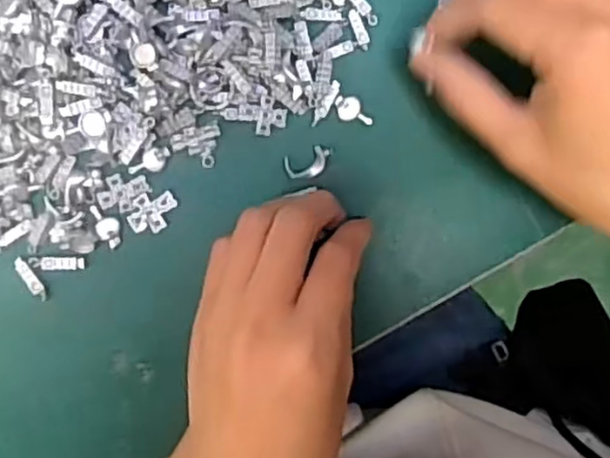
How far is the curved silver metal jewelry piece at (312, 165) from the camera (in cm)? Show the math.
Endpoints: (284, 173), (331, 157)
True span ≈ 2.1 cm
Span in the image = √((331 - 284)² + (173 - 157)²) = 50 px
Focal length ≈ 690 px
Depth = focal length × true span / span in the image = 690 × 2.1 / 50 = 29.0 cm
